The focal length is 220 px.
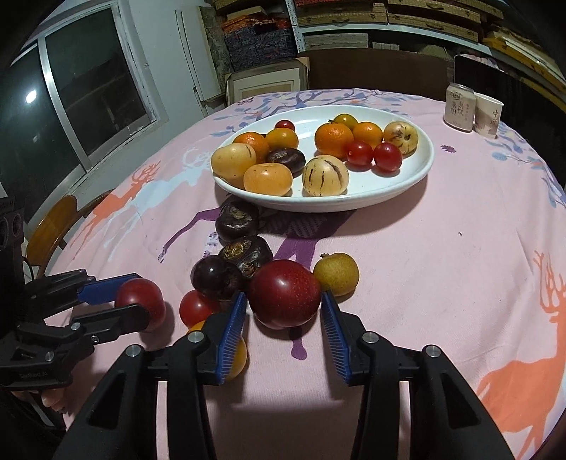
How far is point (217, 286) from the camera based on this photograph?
0.391 ft

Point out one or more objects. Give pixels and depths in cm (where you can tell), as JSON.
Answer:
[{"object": "red cherry tomato", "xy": [195, 308], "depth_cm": 12.5}, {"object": "red plum", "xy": [142, 295], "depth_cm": 11.4}, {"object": "paper cup", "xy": [488, 115]}, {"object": "dark purple plum", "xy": [214, 276], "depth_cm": 11.9}, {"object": "small yellow-brown fruit", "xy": [336, 272], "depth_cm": 12.4}, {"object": "can", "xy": [458, 104]}]

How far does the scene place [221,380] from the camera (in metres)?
0.065

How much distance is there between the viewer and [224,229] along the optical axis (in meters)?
0.178

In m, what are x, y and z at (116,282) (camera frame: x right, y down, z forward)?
(-0.127, 0.031, 0.127)

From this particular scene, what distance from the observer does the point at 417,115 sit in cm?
32.3

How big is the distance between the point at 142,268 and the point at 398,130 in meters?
0.309

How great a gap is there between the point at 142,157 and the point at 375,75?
1.451 meters

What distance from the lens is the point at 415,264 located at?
5.36 inches

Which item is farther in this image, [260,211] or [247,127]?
[247,127]

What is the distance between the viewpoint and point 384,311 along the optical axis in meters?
0.121

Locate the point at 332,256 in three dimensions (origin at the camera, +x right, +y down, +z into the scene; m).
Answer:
(0.030, 0.009, 0.133)

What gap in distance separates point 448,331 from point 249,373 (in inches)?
4.92

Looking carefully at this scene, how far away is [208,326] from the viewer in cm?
8.7

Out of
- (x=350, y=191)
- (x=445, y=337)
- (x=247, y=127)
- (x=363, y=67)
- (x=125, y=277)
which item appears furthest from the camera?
(x=363, y=67)

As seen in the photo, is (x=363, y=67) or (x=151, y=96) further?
(x=151, y=96)

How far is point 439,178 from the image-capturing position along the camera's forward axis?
0.628 feet

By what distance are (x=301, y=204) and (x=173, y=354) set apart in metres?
0.121
